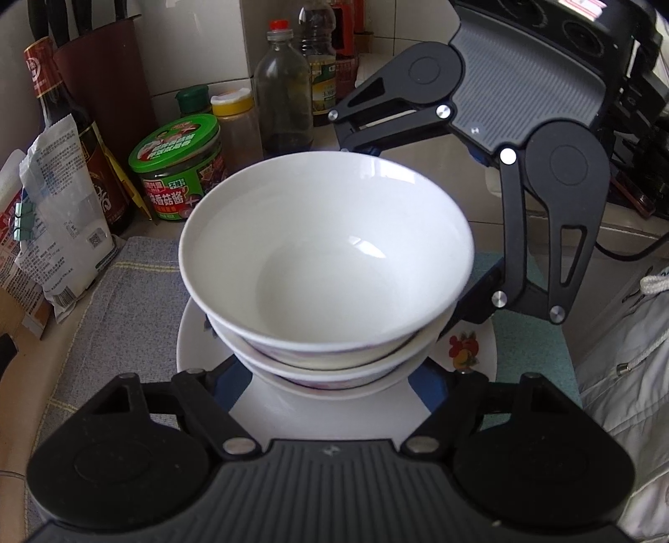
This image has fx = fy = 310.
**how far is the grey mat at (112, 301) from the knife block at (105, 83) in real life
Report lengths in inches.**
Somewhere around 9.2 inches.

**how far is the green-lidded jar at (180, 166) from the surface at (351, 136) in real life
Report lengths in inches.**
Somewhere around 6.9 inches.

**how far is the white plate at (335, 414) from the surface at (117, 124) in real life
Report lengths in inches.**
Somewhere around 14.0 inches.

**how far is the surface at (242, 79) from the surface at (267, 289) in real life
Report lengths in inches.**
Somewhere around 12.3 inches.

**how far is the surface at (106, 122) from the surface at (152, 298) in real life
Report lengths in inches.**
Somewhere around 8.1 inches.

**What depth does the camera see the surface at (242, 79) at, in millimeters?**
309 millimeters or so.

